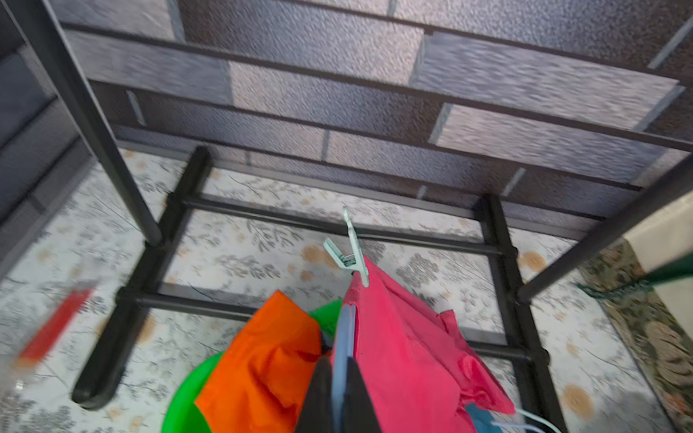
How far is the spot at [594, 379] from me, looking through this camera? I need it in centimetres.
About 50.7cm from the camera.

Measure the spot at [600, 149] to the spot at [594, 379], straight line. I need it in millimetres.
Around 331mm, point to point.

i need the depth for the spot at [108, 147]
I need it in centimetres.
Roughly 32.0cm from the viewpoint.

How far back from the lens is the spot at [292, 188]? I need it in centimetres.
About 60.9cm.

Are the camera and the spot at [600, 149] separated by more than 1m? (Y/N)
N

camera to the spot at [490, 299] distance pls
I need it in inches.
Approximately 21.7in.

